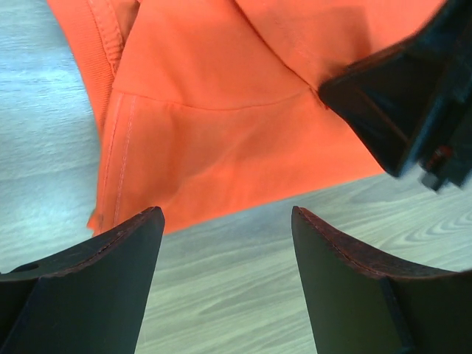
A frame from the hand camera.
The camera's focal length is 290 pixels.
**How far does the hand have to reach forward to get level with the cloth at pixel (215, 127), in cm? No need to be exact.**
5 centimetres

